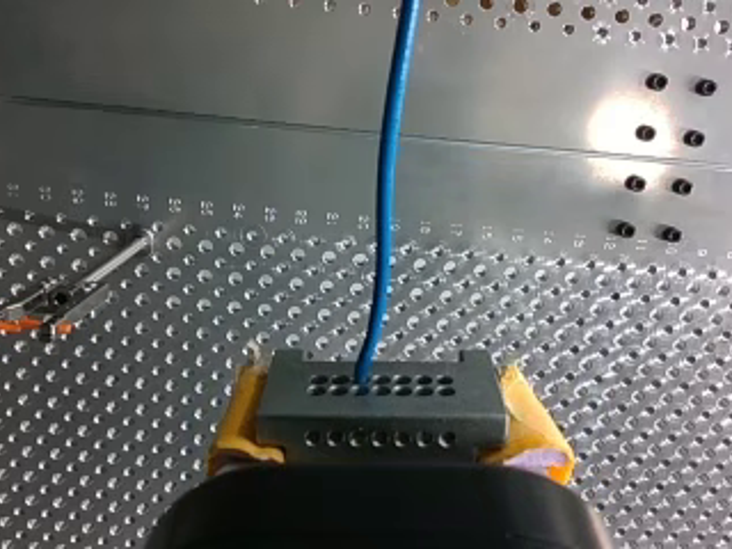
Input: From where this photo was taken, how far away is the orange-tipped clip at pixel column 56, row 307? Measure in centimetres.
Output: Maybe 31.3 cm.
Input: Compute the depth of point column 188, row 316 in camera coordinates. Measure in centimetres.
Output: Close to 46.0 cm.
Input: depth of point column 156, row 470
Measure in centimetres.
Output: Roughly 49.2 cm from the viewpoint.
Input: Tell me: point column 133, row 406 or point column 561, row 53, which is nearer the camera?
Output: Point column 561, row 53 is closer to the camera.
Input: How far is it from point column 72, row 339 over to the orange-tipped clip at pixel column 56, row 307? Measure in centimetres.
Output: 16.3 cm or so.
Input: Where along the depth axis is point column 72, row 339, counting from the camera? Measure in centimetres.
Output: Close to 46.3 cm.
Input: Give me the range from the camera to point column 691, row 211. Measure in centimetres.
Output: The depth is 43.8 cm.
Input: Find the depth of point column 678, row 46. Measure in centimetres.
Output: Somewhere near 41.1 cm.
